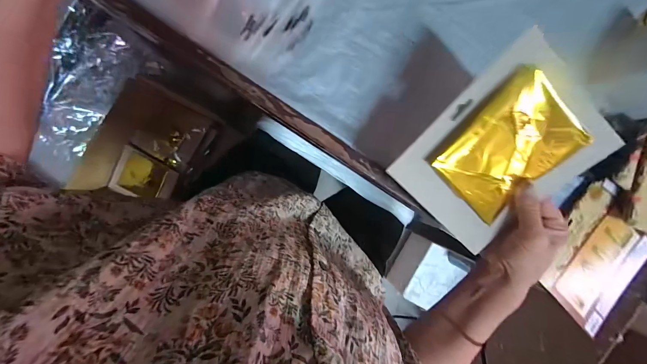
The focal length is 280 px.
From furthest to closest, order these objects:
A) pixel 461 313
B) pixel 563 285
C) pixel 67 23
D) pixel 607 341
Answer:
pixel 67 23
pixel 607 341
pixel 563 285
pixel 461 313

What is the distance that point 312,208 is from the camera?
41.0 centimetres

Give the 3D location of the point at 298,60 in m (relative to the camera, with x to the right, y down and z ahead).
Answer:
(-0.033, -0.164, 0.380)

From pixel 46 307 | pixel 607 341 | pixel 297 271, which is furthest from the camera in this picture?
pixel 607 341

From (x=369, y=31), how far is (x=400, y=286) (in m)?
0.952

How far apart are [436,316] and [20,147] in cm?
50.0

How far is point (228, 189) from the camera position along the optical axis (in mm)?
345

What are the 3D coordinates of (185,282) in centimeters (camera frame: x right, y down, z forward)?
(-10.1, 7.4, 20.8)

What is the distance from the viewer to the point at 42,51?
240 millimetres

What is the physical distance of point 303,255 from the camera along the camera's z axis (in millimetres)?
287

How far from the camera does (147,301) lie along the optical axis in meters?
0.184

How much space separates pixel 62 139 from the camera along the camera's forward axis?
0.917 m

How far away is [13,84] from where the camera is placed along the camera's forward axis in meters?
0.227

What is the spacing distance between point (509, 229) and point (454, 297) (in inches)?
4.72

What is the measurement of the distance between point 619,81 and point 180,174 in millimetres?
1001

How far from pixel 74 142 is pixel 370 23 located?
1051mm

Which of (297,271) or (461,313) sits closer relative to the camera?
(297,271)

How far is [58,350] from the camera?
0.139 metres

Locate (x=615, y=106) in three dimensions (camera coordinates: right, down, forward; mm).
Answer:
(452, -117, 438)

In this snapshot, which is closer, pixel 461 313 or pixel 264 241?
pixel 264 241

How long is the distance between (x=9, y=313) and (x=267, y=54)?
13.19 inches

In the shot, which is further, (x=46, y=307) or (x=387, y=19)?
(x=387, y=19)

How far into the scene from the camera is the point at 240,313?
195mm
